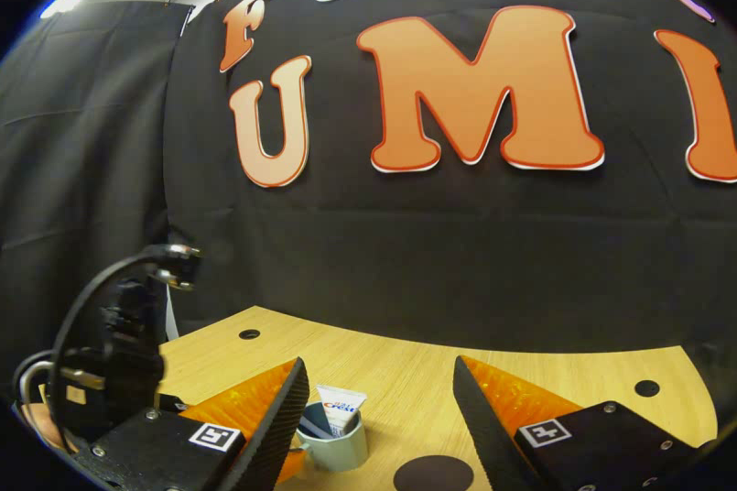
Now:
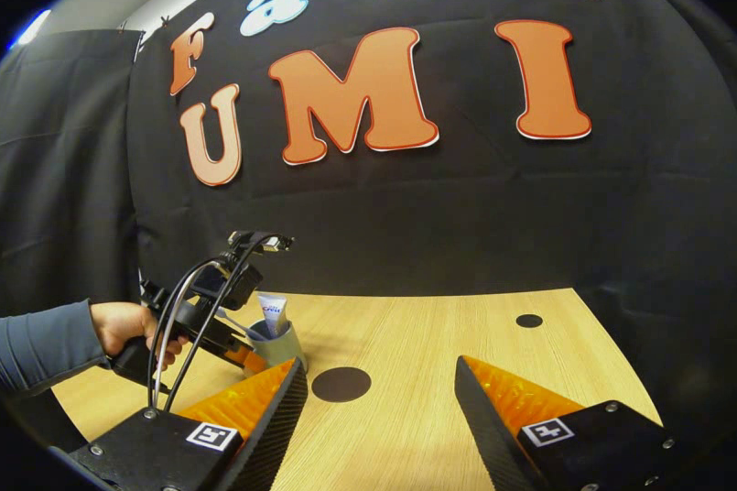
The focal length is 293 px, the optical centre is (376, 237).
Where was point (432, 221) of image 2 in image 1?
[572, 270]
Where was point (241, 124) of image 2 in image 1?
[311, 109]
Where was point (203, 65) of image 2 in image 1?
[263, 36]
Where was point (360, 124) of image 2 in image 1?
[495, 125]
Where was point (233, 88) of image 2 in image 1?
[303, 61]
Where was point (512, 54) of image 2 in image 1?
[676, 69]
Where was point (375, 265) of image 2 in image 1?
[482, 318]
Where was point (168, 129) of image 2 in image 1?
[215, 112]
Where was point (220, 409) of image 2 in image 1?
on the gripper
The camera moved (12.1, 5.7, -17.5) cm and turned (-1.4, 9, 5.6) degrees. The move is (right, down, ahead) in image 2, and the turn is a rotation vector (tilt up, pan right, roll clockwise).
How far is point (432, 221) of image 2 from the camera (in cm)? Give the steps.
Match in image 1: (572, 270)
Lens distortion: too large to triangulate
Estimated depth ≈ 57.6 cm
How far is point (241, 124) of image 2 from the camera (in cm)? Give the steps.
Match in image 1: (311, 109)
Lens distortion: too large to triangulate
Estimated depth ≈ 63.1 cm
